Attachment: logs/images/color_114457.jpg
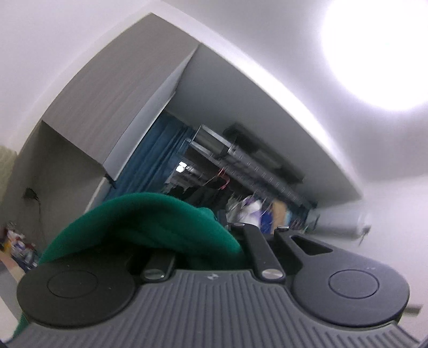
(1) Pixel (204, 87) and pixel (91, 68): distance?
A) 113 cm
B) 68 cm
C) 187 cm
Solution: A) 113 cm
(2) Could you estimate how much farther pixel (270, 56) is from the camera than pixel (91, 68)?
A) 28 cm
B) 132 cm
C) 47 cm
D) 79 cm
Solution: C) 47 cm
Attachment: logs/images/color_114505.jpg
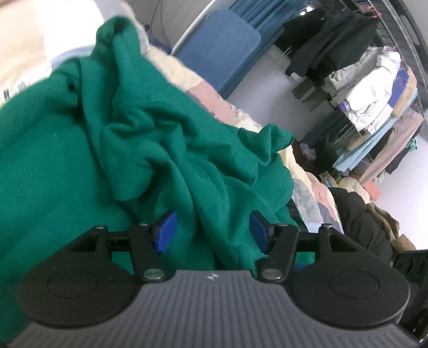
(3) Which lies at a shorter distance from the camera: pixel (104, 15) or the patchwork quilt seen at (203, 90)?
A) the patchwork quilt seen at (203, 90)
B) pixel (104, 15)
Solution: B) pixel (104, 15)
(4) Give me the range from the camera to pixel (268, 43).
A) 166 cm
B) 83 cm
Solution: A) 166 cm
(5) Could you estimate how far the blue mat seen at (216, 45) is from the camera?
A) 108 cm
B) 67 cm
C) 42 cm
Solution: A) 108 cm
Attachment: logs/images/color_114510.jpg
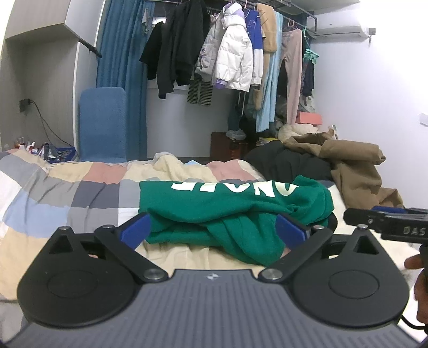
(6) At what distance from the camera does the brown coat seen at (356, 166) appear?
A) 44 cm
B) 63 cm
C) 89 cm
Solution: B) 63 cm
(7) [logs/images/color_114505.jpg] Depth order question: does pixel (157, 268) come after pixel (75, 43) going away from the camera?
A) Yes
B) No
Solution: B) No
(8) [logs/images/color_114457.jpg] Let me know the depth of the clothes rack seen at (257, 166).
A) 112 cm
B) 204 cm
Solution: B) 204 cm
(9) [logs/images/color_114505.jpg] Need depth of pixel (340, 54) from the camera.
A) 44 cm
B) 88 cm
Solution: B) 88 cm
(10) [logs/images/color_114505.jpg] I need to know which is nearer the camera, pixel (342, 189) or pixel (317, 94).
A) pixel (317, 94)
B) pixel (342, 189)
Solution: B) pixel (342, 189)
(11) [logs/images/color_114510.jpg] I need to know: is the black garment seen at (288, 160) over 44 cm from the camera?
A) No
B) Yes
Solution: B) Yes
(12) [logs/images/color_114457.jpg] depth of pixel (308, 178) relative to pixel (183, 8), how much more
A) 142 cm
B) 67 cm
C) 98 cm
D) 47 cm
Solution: C) 98 cm
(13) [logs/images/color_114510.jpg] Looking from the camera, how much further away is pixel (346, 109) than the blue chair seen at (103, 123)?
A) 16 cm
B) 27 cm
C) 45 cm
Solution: C) 45 cm
